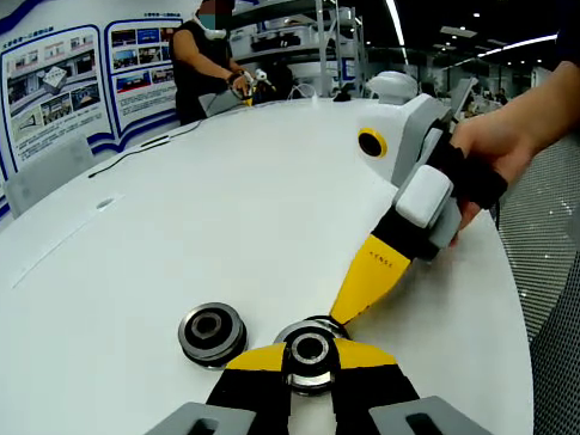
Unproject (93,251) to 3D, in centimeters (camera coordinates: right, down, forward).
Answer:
(-25.6, 4.0, 25.5)

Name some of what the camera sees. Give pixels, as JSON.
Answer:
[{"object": "wall posters", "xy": [48, 91]}]

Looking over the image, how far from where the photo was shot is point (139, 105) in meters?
1.861

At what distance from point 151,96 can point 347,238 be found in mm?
2490

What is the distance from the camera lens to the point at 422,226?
11.8 cm

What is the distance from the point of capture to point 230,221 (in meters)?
0.275

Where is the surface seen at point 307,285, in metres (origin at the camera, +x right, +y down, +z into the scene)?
(0.013, 0.050, 0.184)

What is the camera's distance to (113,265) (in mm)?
226

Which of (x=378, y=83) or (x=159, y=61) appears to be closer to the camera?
(x=378, y=83)

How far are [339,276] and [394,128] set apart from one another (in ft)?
0.386

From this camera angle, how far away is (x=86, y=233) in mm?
300

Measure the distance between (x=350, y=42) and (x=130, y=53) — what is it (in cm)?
263.8

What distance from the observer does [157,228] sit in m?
0.281

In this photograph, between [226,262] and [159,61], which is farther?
[159,61]

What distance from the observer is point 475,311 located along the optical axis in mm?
134

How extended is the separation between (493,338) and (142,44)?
107.18 inches

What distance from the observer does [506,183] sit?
14.2 cm

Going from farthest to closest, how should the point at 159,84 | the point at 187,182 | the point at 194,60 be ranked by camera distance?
1. the point at 159,84
2. the point at 194,60
3. the point at 187,182
